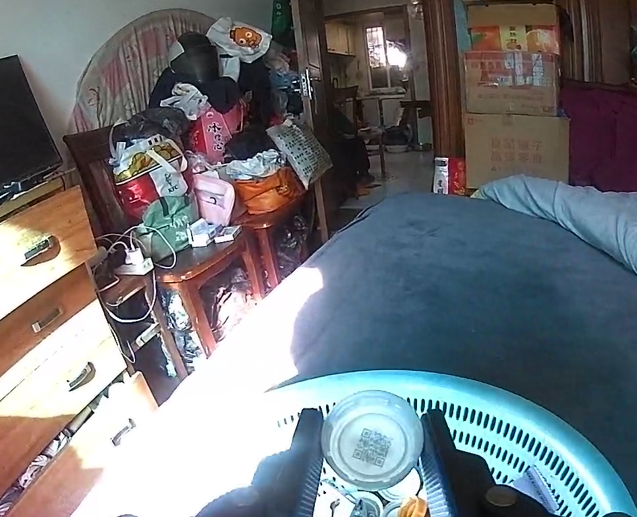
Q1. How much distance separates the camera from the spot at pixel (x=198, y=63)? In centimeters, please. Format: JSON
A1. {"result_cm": 148.4}

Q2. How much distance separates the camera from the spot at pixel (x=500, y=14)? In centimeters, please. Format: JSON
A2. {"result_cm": 134.6}

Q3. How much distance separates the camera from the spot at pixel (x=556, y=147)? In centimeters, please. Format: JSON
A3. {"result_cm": 134.2}

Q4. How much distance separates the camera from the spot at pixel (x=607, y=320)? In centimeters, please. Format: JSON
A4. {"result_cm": 54.4}

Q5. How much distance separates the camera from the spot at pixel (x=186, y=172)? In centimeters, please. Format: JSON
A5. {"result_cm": 145.2}

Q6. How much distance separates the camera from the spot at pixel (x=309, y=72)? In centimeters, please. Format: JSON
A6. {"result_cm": 201.2}

